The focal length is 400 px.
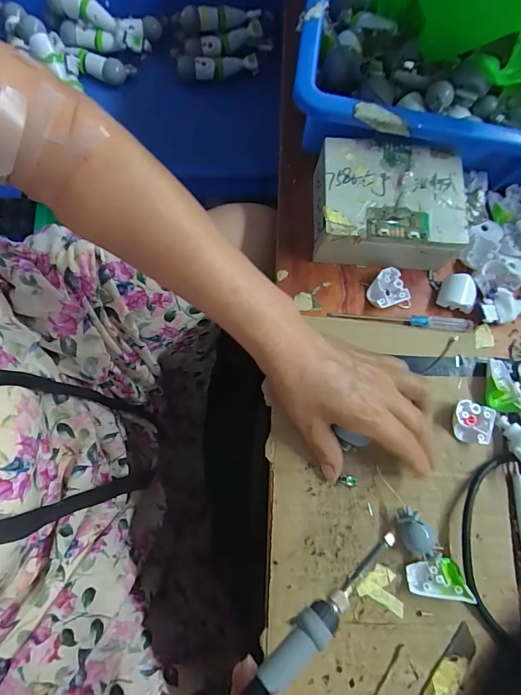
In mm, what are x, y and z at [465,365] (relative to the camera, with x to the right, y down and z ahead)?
(178, 16, 346)

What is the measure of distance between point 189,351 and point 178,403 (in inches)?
5.77

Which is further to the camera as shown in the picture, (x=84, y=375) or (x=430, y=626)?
(x=84, y=375)

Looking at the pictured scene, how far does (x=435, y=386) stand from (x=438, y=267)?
0.371ft

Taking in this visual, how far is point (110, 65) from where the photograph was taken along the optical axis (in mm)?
640

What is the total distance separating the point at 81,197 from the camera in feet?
0.79

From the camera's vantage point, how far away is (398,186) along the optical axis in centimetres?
33.1

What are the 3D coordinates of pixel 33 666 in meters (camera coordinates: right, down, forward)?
(-0.181, 0.255, 0.317)

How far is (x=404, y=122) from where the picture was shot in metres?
0.32

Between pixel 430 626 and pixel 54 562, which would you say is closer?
pixel 430 626

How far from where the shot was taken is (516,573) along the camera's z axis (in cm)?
30.7

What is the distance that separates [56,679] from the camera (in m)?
0.32

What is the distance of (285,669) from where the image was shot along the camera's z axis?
219 millimetres

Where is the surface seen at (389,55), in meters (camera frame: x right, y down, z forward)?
(0.132, -0.298, 0.405)

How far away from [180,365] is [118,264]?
0.18m

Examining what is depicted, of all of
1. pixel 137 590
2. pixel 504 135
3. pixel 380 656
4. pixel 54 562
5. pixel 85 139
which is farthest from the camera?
pixel 137 590

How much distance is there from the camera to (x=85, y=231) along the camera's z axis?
0.891 ft

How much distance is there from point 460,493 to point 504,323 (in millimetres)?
159

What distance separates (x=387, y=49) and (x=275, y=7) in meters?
0.34

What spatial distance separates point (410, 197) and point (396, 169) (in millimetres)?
28

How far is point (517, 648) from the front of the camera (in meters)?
0.28

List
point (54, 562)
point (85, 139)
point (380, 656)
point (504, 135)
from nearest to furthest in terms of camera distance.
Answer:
1. point (85, 139)
2. point (380, 656)
3. point (504, 135)
4. point (54, 562)

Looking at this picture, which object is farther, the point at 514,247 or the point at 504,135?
the point at 514,247
